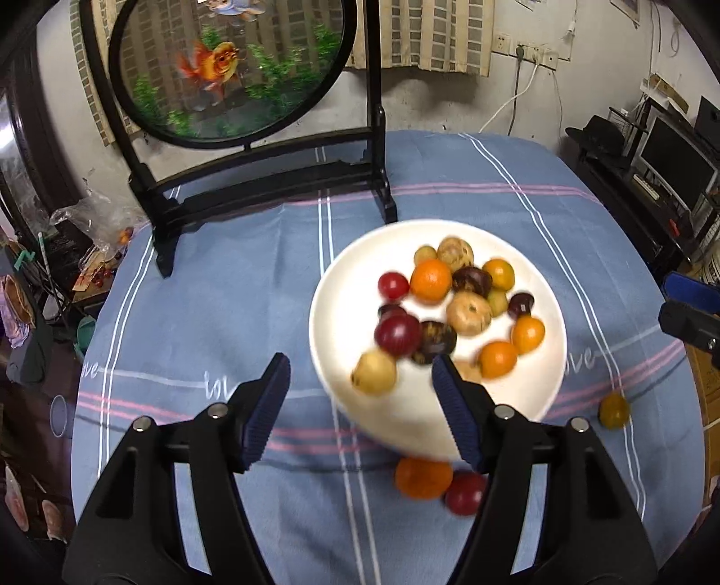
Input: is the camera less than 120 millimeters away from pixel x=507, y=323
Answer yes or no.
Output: no
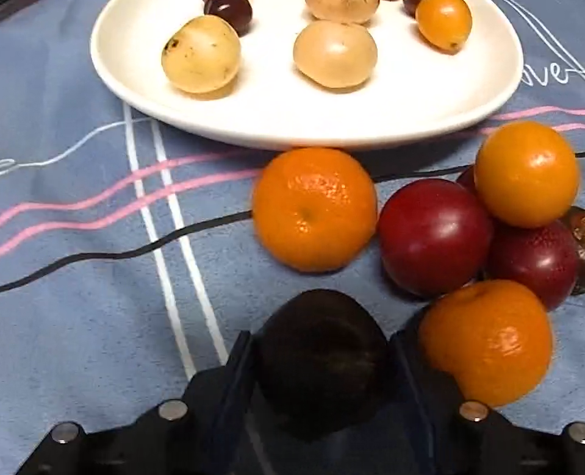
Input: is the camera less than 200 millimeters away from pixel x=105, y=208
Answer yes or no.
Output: yes
